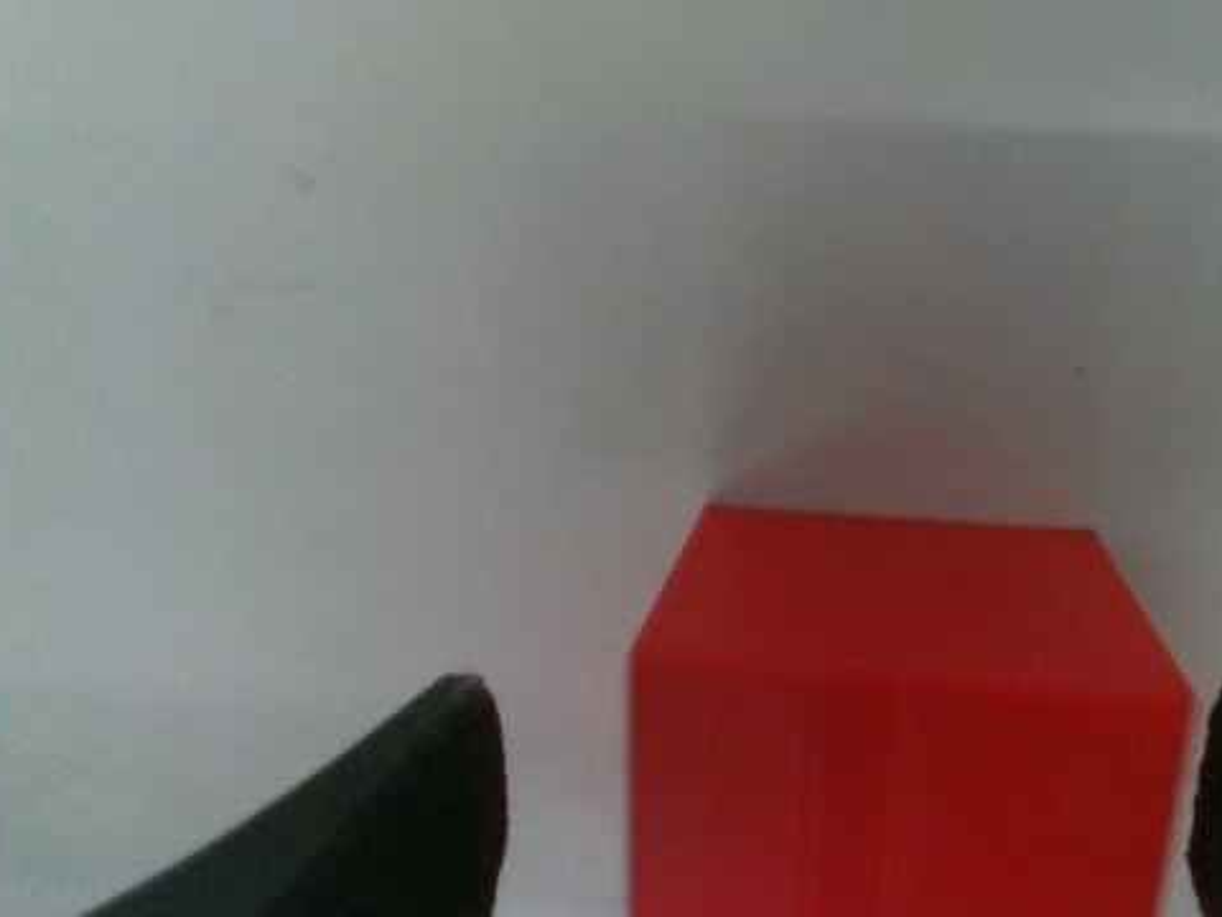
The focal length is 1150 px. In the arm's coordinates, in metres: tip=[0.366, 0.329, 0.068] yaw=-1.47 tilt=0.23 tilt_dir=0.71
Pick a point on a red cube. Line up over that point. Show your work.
Red cube: at (899, 706)
Where the gripper would land: (848, 766)
Error right in the picture ≈ 0.005 m
Error up in the picture ≈ 0.008 m
Picture right, in the arm's axes = (cos(yaw), sin(yaw)) = (cos(-1.47), sin(-1.47)) = (0.101, -0.995)
Picture up, in the arm's axes = (-sin(yaw), cos(yaw)) = (0.995, 0.101)
Move = error right × picture right + error up × picture up = 0.005 × (0.101, -0.995) + 0.008 × (0.995, 0.101) = (0.008, -0.004) m
Target = tip + move = (0.366, 0.329) + (0.008, -0.004) = (0.374, 0.325) m
Distance to move = √(0.008² + (-0.004)²) = 0.009 m
Lined up already (within 0.02 m)? 0.009 < 0.02, so yes
